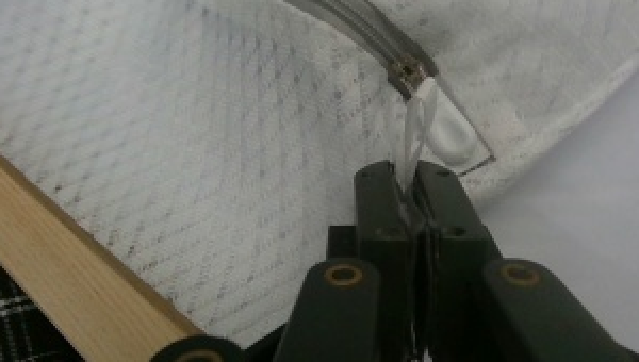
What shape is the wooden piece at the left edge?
Long and straight
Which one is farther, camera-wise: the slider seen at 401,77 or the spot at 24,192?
spot at 24,192
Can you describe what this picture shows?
A dark gripper holds a thin, pale loop attached to the zipper of a white, mesh-like fabric item, with a strip of light wood at the left.
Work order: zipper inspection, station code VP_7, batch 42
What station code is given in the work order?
VP_7
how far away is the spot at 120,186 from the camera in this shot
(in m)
0.148
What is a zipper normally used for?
It is used to open and close a gap in fabric, such as on a bag or a garment.
